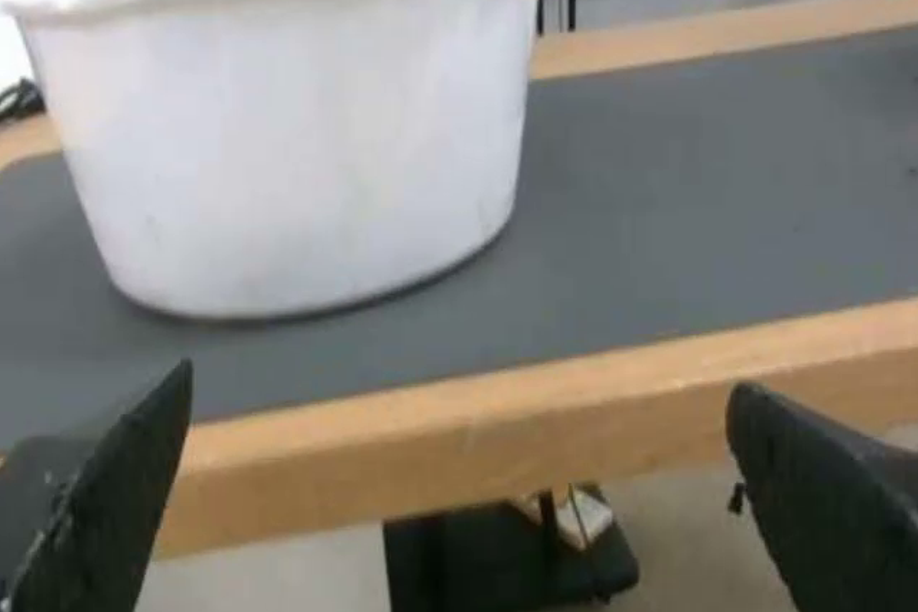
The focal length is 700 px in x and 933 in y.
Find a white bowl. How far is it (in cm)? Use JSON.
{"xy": [291, 128], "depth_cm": 24.0}
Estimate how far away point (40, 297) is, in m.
0.32
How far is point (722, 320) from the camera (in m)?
0.25
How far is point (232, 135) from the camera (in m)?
0.24
